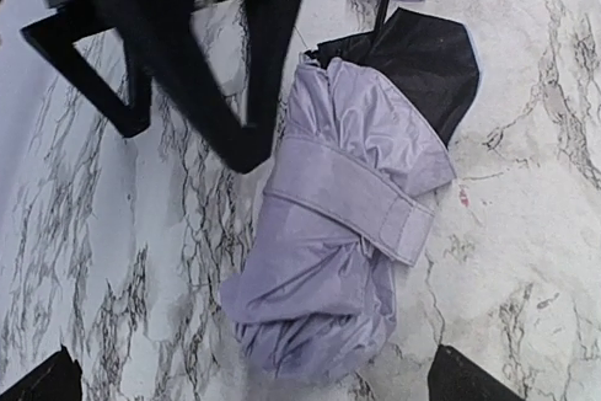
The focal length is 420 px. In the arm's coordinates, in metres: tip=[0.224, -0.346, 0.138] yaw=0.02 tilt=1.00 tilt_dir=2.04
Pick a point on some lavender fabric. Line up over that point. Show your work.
Lavender fabric: at (309, 303)
Spot straight below the gripper: (396, 352)
Offset right in the image ≈ -0.014 m
Offset up in the image ≈ 0.024 m
Image right, in the arm's axes = (cos(yaw), sin(yaw)) = (cos(0.02), sin(0.02)) = (1.000, 0.020)
Image up, in the arm's axes = (-sin(yaw), cos(yaw)) = (-0.020, 1.000)
Move = offset right * image right + offset up * image up = -0.014 * (1.000, 0.020) + 0.024 * (-0.020, 1.000) = (-0.014, 0.024) m
Goal = tip + move = (0.224, -0.346) + (-0.014, 0.024) = (0.210, -0.322) m
Length of the move = sqrt((-0.014)^2 + 0.024^2) = 0.028 m
Lined up to begin with (within 0.02 m)? 0.028 >= 0.02, so no
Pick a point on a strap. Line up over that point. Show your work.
Strap: at (314, 176)
Spot straight below the gripper: (396, 352)
Offset right in the image ≈ -0.009 m
Offset up in the image ≈ 0.077 m
Image right, in the arm's axes = (cos(yaw), sin(yaw)) = (cos(0.02), sin(0.02)) = (1.000, 0.020)
Image up, in the arm's axes = (-sin(yaw), cos(yaw)) = (-0.020, 1.000)
Move = offset right * image right + offset up * image up = -0.009 * (1.000, 0.020) + 0.077 * (-0.020, 1.000) = (-0.011, 0.077) m
Goal = tip + move = (0.224, -0.346) + (-0.011, 0.077) = (0.213, -0.269) m
Length of the move = sqrt((-0.011)^2 + 0.077^2) = 0.078 m
Lined up to begin with (within 0.02 m)? 0.078 >= 0.02, so no
